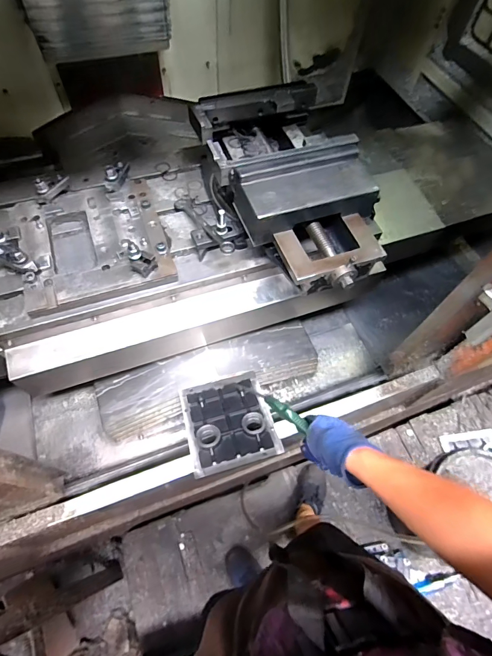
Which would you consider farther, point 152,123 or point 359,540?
point 152,123

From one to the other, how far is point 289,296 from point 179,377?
36.7 cm

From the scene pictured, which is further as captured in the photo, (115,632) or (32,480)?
(115,632)

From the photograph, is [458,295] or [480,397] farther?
[480,397]

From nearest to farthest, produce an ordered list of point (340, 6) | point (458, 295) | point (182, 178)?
point (458, 295)
point (182, 178)
point (340, 6)

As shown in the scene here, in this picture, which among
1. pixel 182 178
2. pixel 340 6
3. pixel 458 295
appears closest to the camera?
pixel 458 295

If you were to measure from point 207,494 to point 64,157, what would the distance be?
1392 millimetres

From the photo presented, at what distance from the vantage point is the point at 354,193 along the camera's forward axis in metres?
0.794

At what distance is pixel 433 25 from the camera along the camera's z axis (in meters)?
1.332

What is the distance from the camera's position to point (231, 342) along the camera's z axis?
104.9 cm

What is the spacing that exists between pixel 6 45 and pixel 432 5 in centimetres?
145.7

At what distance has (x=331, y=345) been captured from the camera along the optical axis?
4.073 ft

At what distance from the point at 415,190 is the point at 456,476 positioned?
2.667ft

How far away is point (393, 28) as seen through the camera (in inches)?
55.64

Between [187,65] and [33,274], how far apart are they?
3.632 ft

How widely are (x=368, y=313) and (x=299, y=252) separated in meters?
0.657

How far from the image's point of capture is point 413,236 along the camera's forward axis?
1.058m

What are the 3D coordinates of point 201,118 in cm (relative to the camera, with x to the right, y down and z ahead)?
(-10.3, -48.1, 84.3)

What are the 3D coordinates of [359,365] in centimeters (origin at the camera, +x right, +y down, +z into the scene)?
(37.2, 12.3, 120.1)

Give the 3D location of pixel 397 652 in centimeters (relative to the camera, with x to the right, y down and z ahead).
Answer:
(11.7, 25.1, 28.4)

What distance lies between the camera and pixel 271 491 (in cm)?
123.5

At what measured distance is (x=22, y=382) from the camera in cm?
84.3

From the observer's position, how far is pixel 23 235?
0.861m
